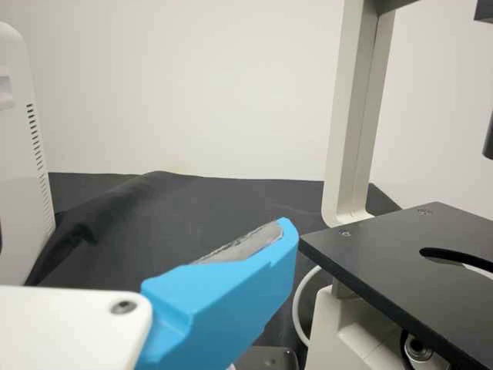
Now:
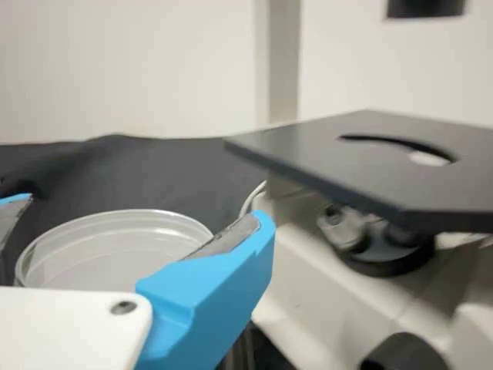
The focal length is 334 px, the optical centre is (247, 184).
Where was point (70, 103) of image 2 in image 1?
[121, 140]
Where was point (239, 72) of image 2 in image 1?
[284, 121]
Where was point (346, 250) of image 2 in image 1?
out of view
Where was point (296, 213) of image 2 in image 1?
[362, 313]
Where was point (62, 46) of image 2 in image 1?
[121, 88]
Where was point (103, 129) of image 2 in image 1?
[149, 166]
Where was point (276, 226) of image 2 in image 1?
[341, 325]
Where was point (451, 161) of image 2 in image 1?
out of view
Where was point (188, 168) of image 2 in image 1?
[230, 216]
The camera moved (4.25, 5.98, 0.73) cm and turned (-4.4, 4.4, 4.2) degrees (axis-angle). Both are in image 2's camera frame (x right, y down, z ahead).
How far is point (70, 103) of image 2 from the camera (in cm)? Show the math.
Same point in image 1: (121, 140)
Lens distortion: small
Without the rotation = (121, 140) rotated by (4.4, -4.4, -4.2) degrees = (85, 122)
Parallax in y = 122 - 103 = 19 px
Pixels from centre = 122 - 184 = -62 px
Depth = (focal length * move down - pixels from centre * move ahead) / parallax = (334 * 5.98 - (-62) * 0.73) / 19 = (1997.32 - (-45.26)) / 19 = 2042.58 / 19 = 107.5 cm
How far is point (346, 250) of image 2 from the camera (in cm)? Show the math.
Same point in image 1: out of view, so can't triangulate
Estimated depth ≈ 24.2 cm
